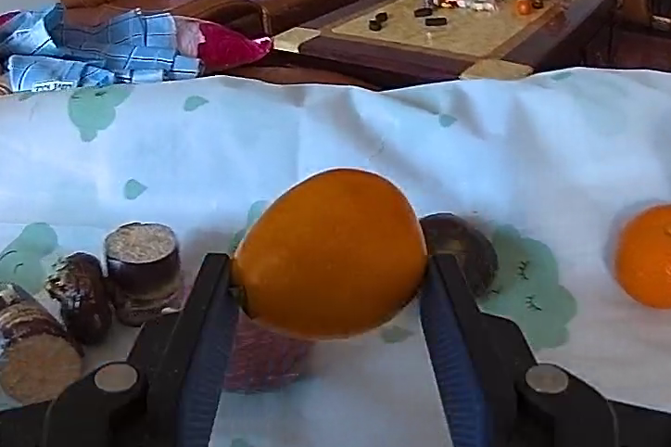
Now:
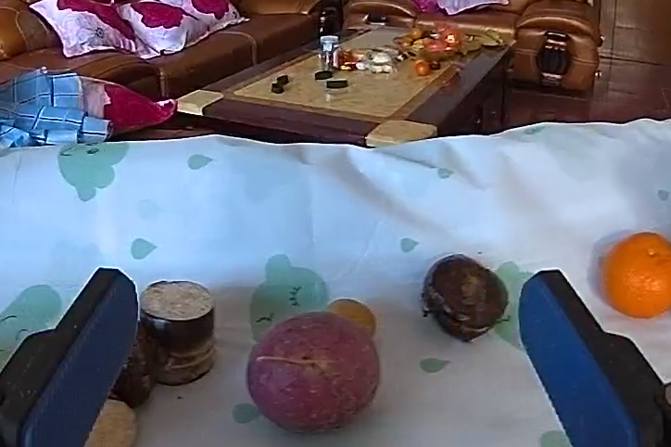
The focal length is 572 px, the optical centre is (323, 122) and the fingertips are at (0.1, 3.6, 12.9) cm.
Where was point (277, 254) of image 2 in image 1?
[261, 200]
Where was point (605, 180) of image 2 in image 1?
[637, 138]
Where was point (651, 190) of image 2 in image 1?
out of view
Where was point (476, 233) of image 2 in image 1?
[474, 190]
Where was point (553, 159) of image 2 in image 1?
[578, 110]
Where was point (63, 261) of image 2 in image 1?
[63, 200]
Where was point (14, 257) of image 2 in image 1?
[21, 195]
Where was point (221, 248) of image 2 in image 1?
[206, 190]
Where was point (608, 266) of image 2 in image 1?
[623, 241]
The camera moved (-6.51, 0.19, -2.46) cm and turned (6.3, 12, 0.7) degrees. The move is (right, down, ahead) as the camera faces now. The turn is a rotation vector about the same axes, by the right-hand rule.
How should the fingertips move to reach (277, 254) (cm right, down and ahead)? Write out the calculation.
In image 1: (261, 200)
Lens distortion: small
Without the rotation = (261, 200) rotated by (-6.3, -12, -0.7) degrees = (134, 272)
Parallax in x = 134 - 277 = -143 px
Pixels from centre = 134 - 323 = -189 px
Depth = (focal length * move right - pixels from centre * move ahead) / parallax = (572 * (-6.51) - (-189) * (-2.46)) / (-143) = (-3723.72 - 464.94) / (-143) = -4188.66 / (-143) = 29.3 cm
Right of the camera ≈ -2.4 cm
Down from the camera ≈ 6.9 cm
From the fingertips = (right, down, depth) - fingertips = (-2.4, 6.9, 29.3) - (0.1, 3.6, 12.9) = (-2.5, 3.3, 16.4) cm
Is that point where the fingertips would close? no
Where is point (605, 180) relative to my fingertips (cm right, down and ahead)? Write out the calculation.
In image 1: (637, 138)
Lens distortion: noticeable, but triangulation still works here
Without the rotation = (637, 138) rotated by (-6.3, -12, -0.7) degrees = (498, 195)
Parallax in x = 498 - 605 = -107 px
Pixels from centre = 498 - 323 = 175 px
Depth = (focal length * move right - pixels from centre * move ahead) / parallax = (572 * (-6.51) - 175 * (-2.46)) / (-107) = (-3723.72 - (-430.5)) / (-107) = -3293.22 / (-107) = 30.8 cm
Right of the camera ≈ 16.8 cm
Down from the camera ≈ 3.4 cm
From the fingertips = (right, down, depth) - fingertips = (16.8, 3.4, 30.8) - (0.1, 3.6, 12.9) = (16.7, -0.2, 17.9) cm
Is that point where the fingertips would close? no
